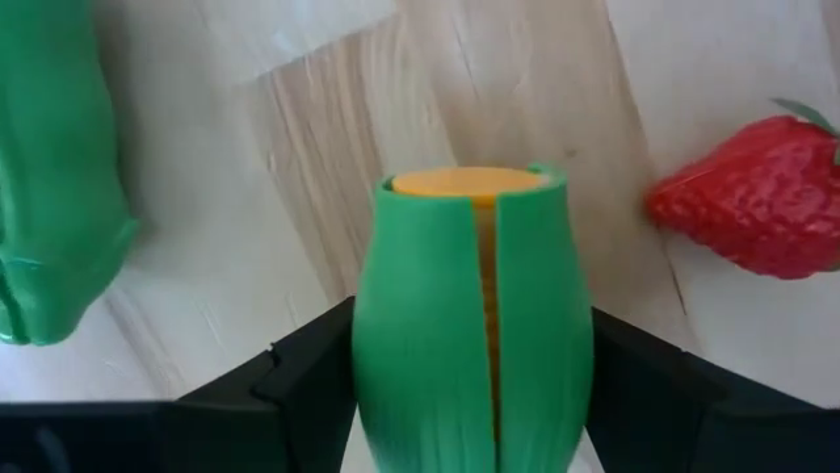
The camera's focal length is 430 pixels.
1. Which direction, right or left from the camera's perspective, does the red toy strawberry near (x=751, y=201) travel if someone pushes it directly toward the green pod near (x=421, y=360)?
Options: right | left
left
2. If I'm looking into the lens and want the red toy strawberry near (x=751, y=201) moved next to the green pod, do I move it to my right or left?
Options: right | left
right
